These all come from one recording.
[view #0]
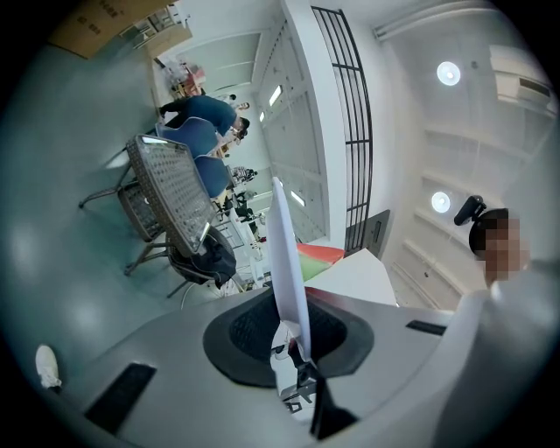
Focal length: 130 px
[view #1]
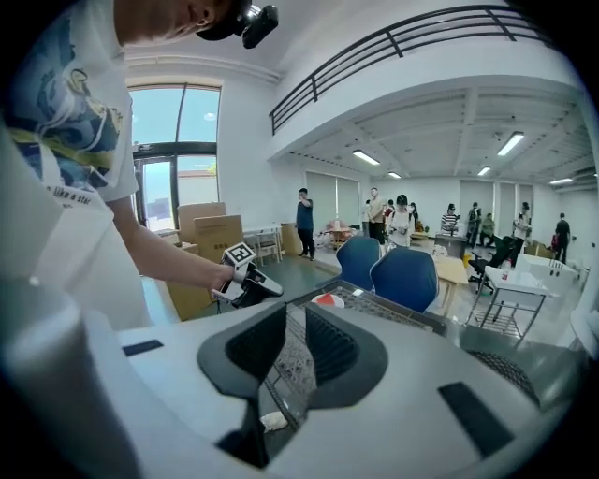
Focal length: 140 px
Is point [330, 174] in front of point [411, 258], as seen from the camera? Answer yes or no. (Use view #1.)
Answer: no
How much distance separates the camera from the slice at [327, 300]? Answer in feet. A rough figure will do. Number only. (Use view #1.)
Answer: 2
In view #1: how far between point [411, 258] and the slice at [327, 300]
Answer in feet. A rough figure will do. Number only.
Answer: 2
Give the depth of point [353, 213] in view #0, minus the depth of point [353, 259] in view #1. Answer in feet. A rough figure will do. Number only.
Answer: 6
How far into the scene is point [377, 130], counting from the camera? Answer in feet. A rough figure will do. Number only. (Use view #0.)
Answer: 7
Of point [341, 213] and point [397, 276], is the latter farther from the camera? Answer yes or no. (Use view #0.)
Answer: yes
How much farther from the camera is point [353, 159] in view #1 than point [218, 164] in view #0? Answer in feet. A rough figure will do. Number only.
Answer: 9
